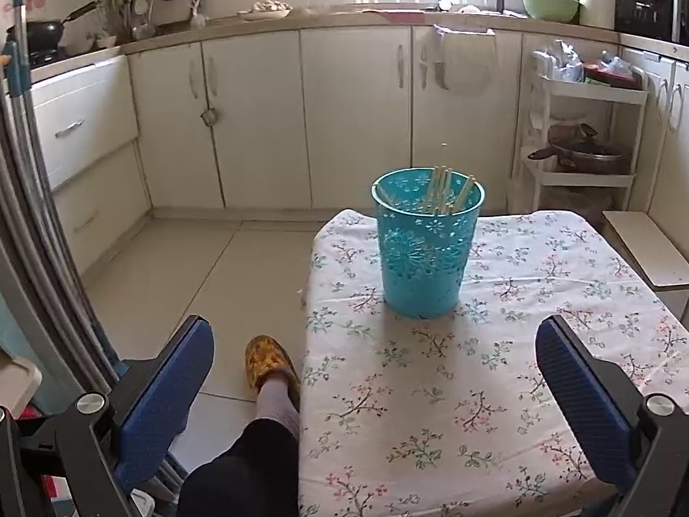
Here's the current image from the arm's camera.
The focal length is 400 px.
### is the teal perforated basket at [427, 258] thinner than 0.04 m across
No.

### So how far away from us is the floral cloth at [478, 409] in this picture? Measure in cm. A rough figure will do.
37 cm.

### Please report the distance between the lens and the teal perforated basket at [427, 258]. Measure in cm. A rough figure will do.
44 cm.

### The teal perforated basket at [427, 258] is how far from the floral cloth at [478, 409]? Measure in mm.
176 mm.

